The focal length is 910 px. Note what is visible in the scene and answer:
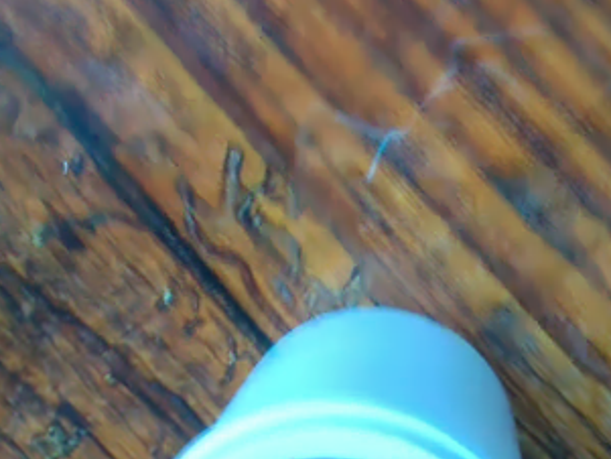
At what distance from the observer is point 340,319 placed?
0.394 metres

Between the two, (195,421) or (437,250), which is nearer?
(437,250)

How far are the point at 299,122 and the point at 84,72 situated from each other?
9.8 cm

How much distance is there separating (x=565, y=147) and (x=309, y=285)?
12.8 centimetres

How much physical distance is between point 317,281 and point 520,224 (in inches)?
3.70

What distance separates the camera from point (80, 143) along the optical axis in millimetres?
421

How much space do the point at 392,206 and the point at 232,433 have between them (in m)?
0.160

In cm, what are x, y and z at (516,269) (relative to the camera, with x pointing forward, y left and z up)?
(39.9, -9.3, -1.7)

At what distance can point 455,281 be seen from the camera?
0.404m

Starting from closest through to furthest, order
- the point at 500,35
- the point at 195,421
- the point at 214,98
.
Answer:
the point at 500,35 → the point at 214,98 → the point at 195,421

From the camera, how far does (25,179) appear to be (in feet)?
1.404

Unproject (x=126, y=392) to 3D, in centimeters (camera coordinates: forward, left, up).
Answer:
(44.0, 8.5, -7.8)

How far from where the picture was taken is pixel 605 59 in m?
0.377

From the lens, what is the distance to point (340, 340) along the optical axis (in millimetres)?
357

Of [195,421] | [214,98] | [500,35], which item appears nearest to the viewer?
[500,35]

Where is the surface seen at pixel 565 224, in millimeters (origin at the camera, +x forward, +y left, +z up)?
(392, -113, 2)

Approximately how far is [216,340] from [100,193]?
8.5cm

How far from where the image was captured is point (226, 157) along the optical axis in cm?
41.1

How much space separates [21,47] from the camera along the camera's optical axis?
0.417 m

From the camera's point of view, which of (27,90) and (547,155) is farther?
(27,90)

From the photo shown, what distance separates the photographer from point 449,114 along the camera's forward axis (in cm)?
39.1

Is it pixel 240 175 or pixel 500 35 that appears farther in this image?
pixel 240 175

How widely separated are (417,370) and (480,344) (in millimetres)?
95
